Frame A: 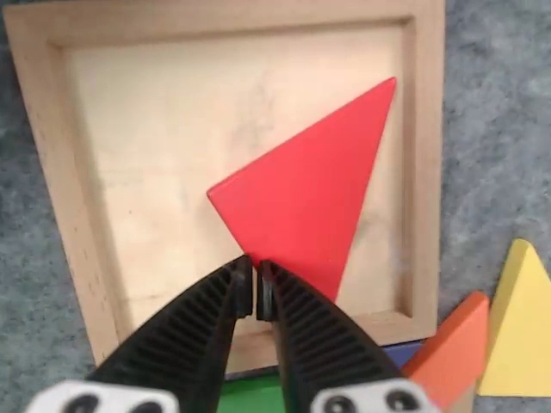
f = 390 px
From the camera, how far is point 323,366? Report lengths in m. 0.085 m
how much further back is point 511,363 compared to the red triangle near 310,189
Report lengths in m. 0.031 m
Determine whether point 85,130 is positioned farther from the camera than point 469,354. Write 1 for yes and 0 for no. 0
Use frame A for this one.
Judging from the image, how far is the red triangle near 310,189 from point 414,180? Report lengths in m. 0.038 m
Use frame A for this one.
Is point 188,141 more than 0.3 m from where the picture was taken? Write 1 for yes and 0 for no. 0
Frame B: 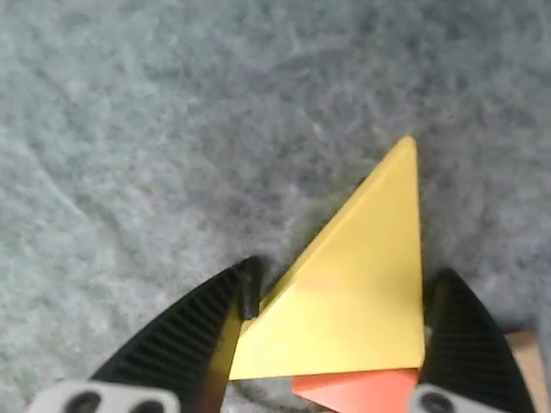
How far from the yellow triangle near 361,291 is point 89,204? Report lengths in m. 0.084 m
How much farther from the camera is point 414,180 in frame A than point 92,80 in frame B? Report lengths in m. 0.039 m
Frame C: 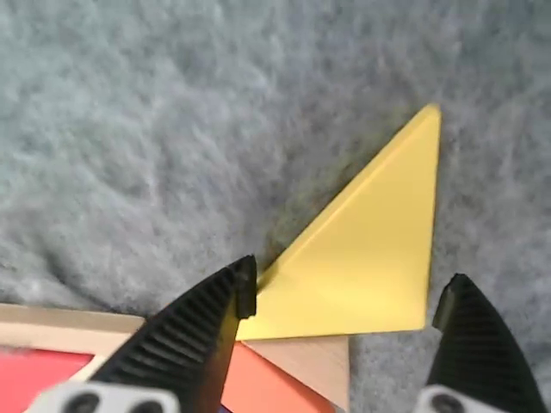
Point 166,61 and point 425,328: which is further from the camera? point 425,328
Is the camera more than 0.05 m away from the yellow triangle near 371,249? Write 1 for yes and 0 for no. 1
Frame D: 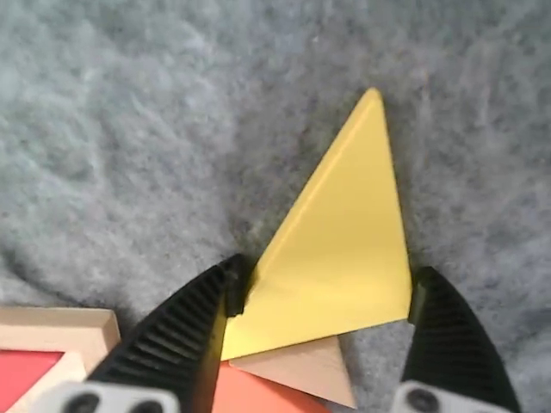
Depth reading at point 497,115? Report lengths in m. 0.097 m
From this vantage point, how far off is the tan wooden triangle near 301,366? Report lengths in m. 0.132 m
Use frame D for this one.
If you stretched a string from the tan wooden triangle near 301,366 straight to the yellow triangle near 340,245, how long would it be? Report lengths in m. 0.050 m
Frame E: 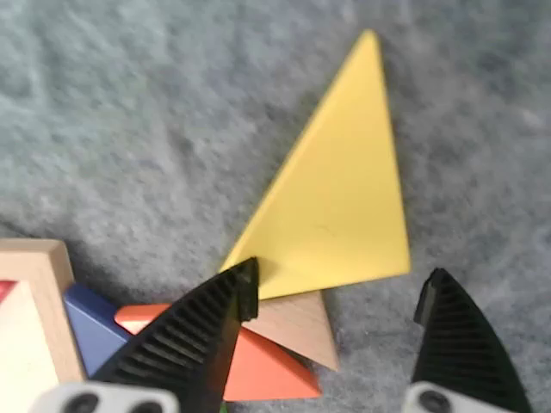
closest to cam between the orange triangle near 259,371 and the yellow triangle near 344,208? the yellow triangle
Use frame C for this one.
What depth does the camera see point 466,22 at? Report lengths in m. 0.099 m
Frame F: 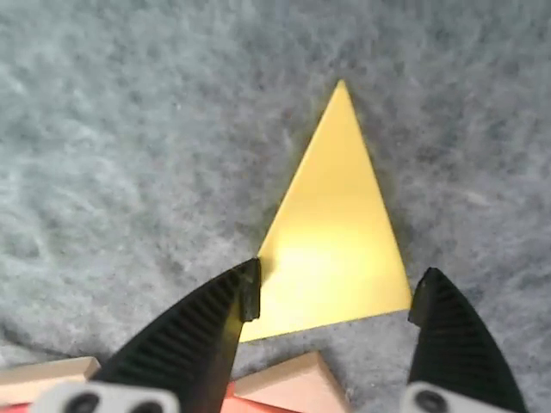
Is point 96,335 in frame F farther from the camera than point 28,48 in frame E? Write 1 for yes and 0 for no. 1
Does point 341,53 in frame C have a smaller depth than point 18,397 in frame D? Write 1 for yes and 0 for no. 1
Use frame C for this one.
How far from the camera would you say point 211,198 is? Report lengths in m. 0.120 m
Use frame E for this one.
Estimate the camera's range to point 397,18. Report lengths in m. 0.098 m
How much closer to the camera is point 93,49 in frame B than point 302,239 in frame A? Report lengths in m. 0.041 m
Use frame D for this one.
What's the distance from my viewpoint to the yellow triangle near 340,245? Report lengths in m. 0.107 m
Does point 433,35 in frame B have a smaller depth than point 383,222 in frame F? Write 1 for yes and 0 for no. 1
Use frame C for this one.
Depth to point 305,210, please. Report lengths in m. 0.120 m
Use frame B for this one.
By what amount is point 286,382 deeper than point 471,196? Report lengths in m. 0.031 m
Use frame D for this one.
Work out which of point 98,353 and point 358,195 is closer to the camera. point 358,195
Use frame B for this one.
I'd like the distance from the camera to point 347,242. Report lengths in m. 0.106 m
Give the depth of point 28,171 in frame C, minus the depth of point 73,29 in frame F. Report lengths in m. 0.020 m
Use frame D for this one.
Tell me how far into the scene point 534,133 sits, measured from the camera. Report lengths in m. 0.099 m
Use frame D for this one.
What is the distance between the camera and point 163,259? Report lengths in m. 0.121 m
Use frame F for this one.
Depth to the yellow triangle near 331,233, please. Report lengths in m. 0.114 m
